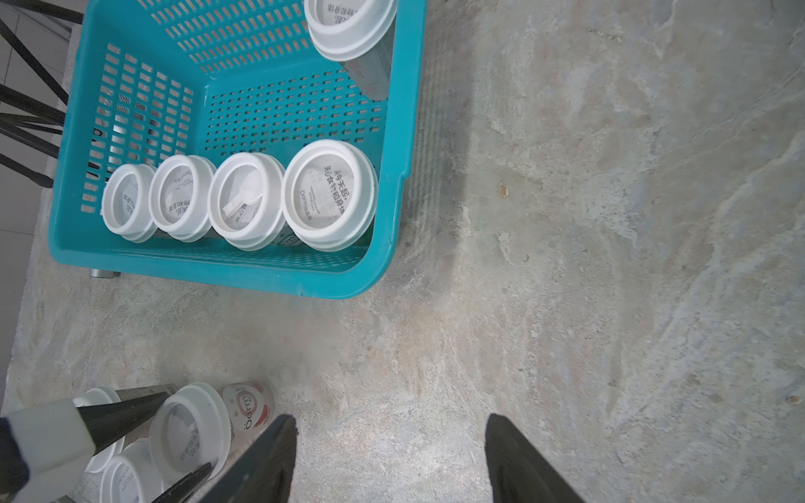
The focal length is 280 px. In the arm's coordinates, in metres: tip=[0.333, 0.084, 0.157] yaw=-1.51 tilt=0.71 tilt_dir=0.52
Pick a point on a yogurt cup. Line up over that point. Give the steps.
Yogurt cup: at (124, 203)
Going straight down, the gripper lands at: (456, 360)
Offset right in the picture ≈ -0.320 m
Offset up in the picture ≈ 0.136 m
Picture right, in the arm's axes = (cos(yaw), sin(yaw)) = (cos(-1.51), sin(-1.51)) = (0.061, -0.998)
Picture up, in the arm's axes = (-sin(yaw), cos(yaw)) = (0.998, 0.061)
Move = offset right · picture right + offset up · picture up = -0.320 · (0.061, -0.998) + 0.136 · (0.998, 0.061) = (0.116, 0.328) m
Goal = tip + move = (0.333, 0.084) + (0.116, 0.328) = (0.449, 0.412) m
Distance to move = √(0.116² + 0.328²) = 0.348 m
Lined up already (within 0.02 m)? 0.348 ≥ 0.02, so no
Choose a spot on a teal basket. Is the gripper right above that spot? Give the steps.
Teal basket: at (211, 79)
Going straight down, the gripper lands at: (456, 360)
Offset right in the picture ≈ -0.297 m
Offset up in the picture ≈ 0.308 m
Picture right, in the arm's axes = (cos(yaw), sin(yaw)) = (cos(-1.51), sin(-1.51)) = (0.061, -0.998)
Picture up, in the arm's axes = (-sin(yaw), cos(yaw)) = (0.998, 0.061)
Move = offset right · picture right + offset up · picture up = -0.297 · (0.061, -0.998) + 0.308 · (0.998, 0.061) = (0.289, 0.315) m
Goal = tip + move = (0.333, 0.084) + (0.289, 0.315) = (0.622, 0.399) m
Distance to move = √(0.289² + 0.315²) = 0.427 m
Lined up (within 0.02 m)? 0.427 ≥ 0.02, so no
